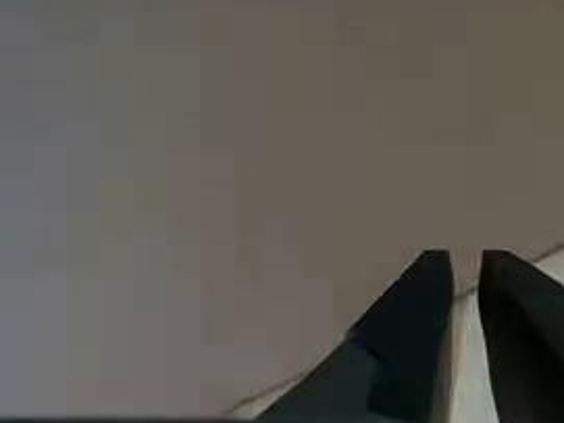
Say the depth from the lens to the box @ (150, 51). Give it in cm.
13.7 centimeters
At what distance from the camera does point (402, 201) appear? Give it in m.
0.186 meters
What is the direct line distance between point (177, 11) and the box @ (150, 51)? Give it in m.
0.010 meters
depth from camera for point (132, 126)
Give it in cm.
14.9 centimeters
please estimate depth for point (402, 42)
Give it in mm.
146 millimeters
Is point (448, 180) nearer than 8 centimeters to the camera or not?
no
